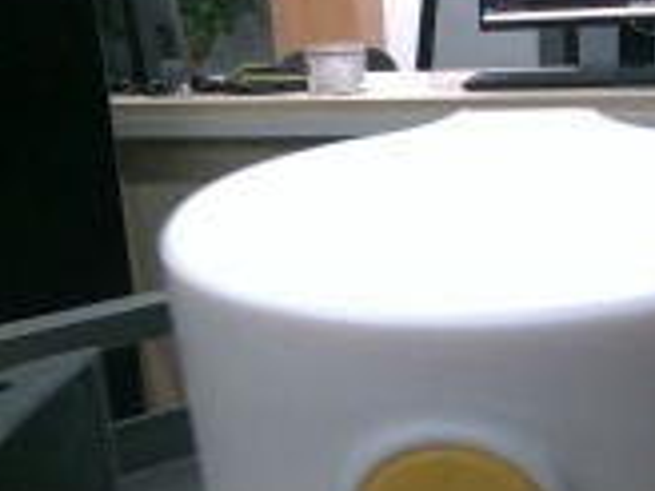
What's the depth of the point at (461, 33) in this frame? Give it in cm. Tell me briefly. 226 cm, roughly.
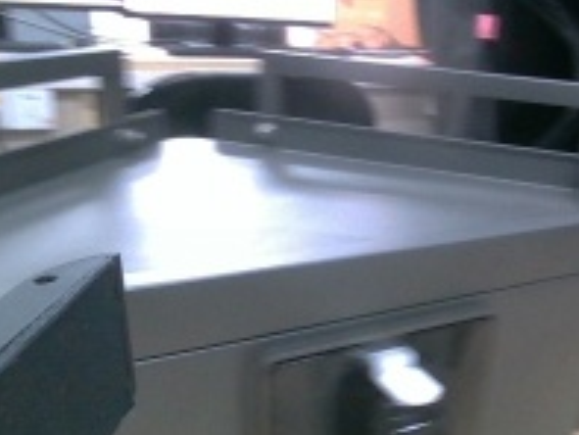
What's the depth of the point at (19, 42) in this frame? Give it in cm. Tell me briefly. 153 cm, roughly.
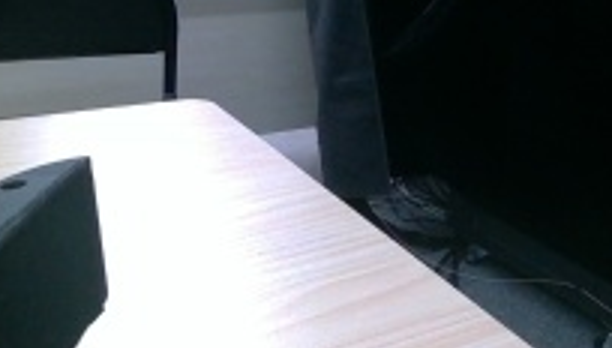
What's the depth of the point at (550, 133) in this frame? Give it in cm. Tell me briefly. 115 cm, roughly.
